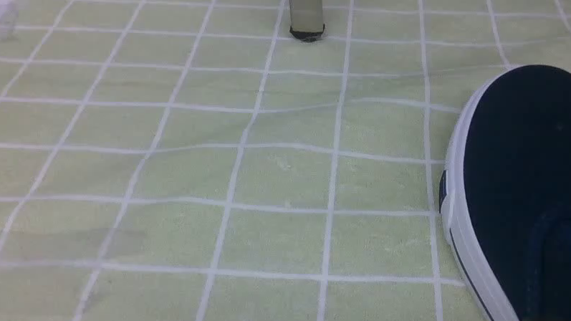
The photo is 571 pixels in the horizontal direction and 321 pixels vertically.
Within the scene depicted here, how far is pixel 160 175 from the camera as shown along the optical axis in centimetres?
33.0

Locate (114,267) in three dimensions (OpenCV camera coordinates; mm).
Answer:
(-74, 47, 285)

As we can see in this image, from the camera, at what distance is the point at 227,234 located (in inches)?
11.66

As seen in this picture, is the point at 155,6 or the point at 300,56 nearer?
the point at 300,56

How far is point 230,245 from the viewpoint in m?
0.29

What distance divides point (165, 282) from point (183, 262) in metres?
0.01

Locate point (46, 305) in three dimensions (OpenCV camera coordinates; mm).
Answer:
(-98, 60, 271)

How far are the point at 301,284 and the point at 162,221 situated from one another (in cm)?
7.5

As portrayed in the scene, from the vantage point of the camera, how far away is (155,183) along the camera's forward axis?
1.066 feet

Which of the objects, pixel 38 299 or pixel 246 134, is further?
pixel 246 134

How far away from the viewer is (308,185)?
31.8cm

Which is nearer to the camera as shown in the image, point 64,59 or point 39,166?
point 39,166

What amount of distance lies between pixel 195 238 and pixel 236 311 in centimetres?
4.6

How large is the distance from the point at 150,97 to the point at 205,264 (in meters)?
0.14

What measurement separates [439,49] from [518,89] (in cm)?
11.9

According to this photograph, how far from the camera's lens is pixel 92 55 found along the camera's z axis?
42.2cm

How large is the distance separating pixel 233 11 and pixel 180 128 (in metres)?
0.13

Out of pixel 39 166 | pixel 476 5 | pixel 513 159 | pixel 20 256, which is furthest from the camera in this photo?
pixel 476 5

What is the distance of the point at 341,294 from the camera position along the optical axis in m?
0.27

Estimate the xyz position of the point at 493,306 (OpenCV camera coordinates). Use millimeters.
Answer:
(80, 56, 241)

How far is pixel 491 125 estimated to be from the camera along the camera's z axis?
28.5 cm

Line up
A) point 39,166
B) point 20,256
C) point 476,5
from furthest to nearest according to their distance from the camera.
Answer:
point 476,5 → point 39,166 → point 20,256

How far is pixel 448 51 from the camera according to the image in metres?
0.41
